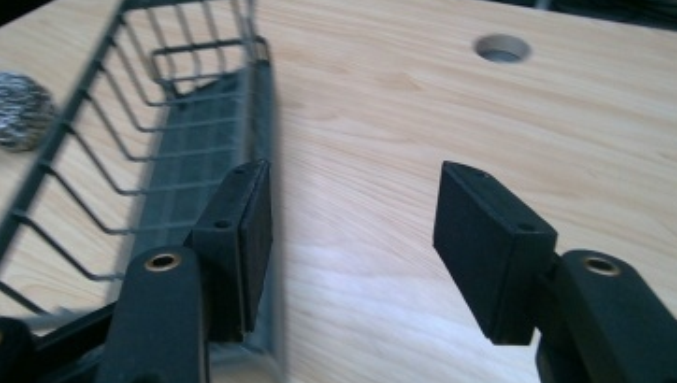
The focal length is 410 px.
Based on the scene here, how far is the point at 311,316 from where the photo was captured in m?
0.220

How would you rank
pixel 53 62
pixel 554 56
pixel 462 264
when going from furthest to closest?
pixel 53 62 → pixel 554 56 → pixel 462 264

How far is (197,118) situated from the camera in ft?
0.983

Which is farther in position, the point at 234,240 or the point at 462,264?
the point at 462,264

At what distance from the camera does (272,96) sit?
0.287 m

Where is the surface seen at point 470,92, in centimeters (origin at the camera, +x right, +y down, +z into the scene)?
(10.8, -8.1, 33.5)

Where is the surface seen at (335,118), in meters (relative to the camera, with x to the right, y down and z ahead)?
(-0.003, -0.058, 0.324)

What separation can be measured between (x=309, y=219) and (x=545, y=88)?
22.3 cm

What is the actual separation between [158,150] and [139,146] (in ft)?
0.138

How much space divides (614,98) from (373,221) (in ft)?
0.729

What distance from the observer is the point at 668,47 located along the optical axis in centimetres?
35.9

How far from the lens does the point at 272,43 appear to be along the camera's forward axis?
0.402 m

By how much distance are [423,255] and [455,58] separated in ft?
0.685

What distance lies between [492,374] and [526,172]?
0.453 ft

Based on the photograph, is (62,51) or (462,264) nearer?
(462,264)

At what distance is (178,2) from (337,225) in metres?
0.184

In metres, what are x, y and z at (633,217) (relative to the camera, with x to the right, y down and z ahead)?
(0.177, 0.016, 0.251)

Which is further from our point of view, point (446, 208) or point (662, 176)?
point (662, 176)

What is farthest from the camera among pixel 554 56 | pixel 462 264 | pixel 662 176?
pixel 554 56

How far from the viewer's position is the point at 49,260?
0.253 meters

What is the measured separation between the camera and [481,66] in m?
0.357

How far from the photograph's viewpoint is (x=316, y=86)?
0.351 metres

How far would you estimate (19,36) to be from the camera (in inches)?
17.48
